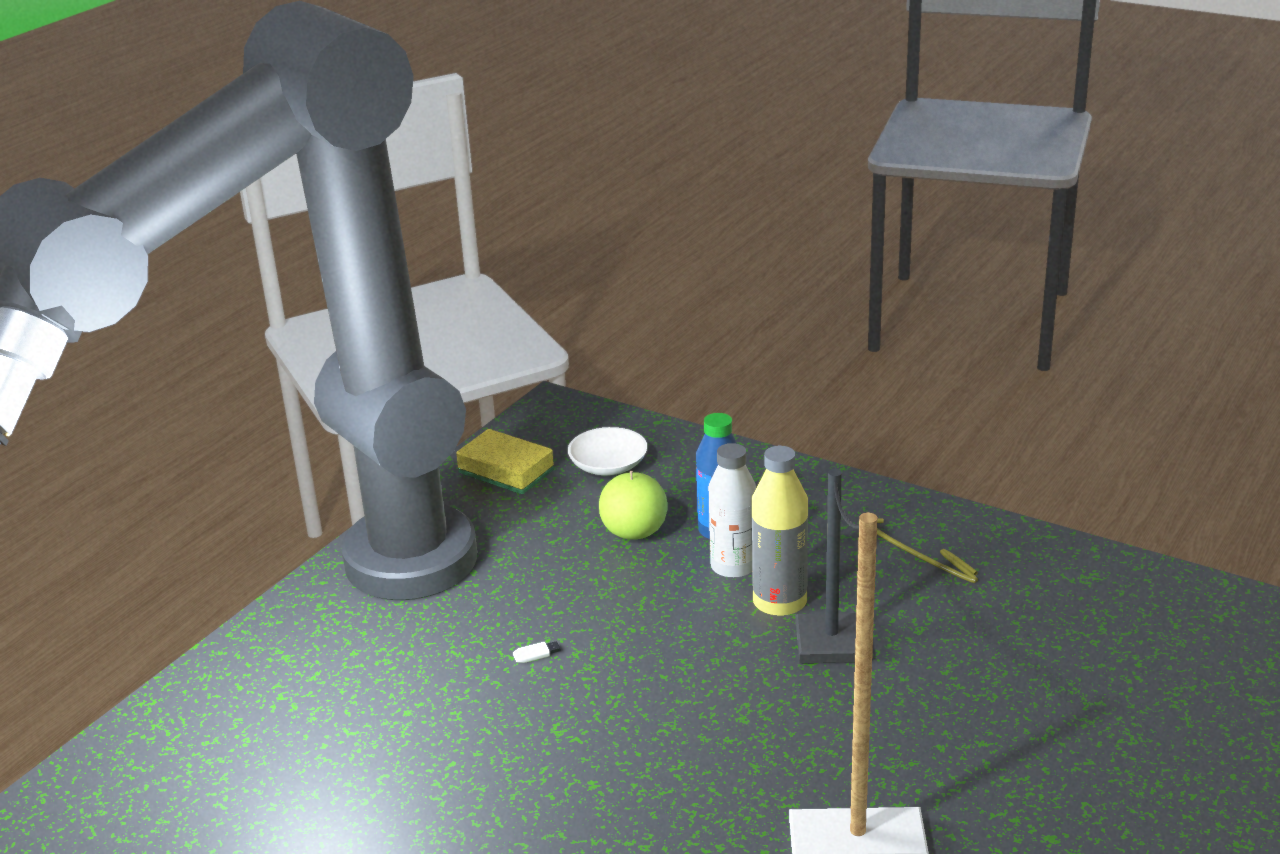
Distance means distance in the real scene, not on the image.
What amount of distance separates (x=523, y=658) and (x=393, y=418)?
270 mm

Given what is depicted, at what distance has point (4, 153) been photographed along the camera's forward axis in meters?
5.075

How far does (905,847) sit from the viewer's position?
137.6 centimetres

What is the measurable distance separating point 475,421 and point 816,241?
3.868 feet

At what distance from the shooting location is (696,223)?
172.89 inches

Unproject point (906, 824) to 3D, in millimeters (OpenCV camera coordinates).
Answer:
(227, 339, 1399)

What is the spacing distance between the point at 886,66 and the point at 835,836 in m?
4.345

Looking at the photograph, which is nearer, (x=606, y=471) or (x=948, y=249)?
(x=606, y=471)

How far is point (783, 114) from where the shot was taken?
5.065 m

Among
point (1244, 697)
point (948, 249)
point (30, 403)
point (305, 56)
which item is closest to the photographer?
point (305, 56)

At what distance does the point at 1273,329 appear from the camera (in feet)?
12.284

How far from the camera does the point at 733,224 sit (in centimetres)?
437.5

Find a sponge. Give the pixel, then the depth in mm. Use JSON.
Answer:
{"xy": [505, 461], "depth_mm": 1901}

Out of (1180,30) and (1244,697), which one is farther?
(1180,30)

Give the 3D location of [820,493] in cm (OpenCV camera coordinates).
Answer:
(20.6, 7.6, 186.8)

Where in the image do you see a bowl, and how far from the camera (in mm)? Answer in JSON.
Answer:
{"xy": [607, 450], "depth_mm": 1960}

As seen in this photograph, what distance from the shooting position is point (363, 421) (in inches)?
63.91

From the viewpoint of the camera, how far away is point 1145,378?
3580 mm

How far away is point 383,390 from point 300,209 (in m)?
1.361
